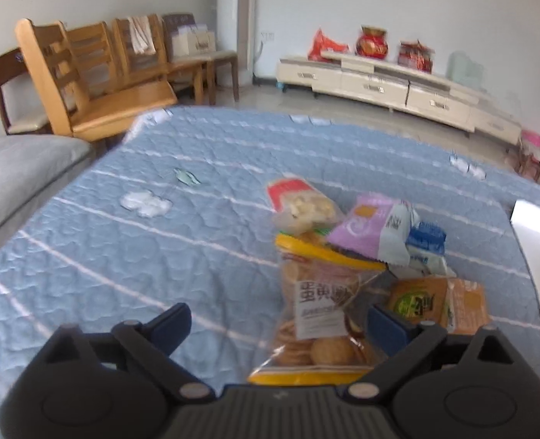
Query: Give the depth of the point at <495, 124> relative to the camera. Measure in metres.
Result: Around 1.879 m
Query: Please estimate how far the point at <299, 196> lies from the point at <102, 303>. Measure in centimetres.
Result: Around 17.4 cm
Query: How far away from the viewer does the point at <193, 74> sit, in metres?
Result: Around 1.801 m
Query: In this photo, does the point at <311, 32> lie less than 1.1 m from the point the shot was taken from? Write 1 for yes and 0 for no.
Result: 0
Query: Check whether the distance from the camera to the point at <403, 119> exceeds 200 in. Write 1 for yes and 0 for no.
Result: 0
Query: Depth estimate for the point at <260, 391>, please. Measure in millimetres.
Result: Around 59 mm
